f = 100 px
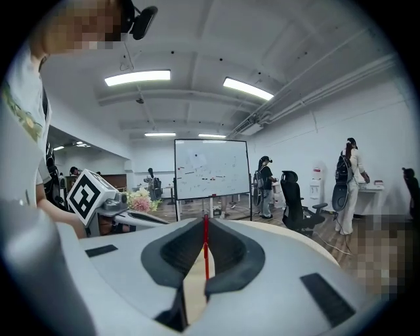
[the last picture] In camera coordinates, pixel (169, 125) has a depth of 3.65 m.
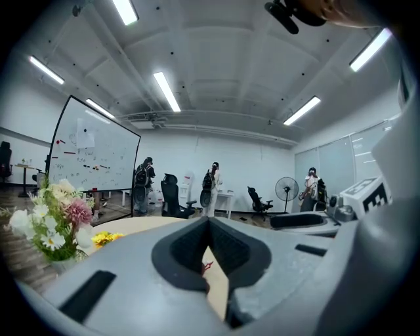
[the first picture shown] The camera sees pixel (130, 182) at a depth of 4.07 m.
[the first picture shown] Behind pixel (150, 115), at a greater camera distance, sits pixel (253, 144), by 1.46 m.
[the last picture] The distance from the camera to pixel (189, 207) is 1.73 m.
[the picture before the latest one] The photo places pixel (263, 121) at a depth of 2.89 m.
